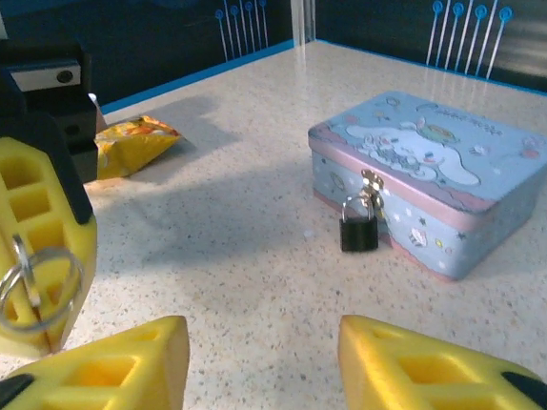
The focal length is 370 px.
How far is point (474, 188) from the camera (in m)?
0.27
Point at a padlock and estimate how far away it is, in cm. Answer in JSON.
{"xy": [359, 226], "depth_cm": 31.7}
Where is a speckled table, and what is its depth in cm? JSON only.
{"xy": [238, 250], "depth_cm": 34.8}
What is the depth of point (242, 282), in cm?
31.8
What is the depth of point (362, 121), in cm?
36.0
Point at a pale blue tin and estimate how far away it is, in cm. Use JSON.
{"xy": [436, 169], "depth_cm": 28.7}
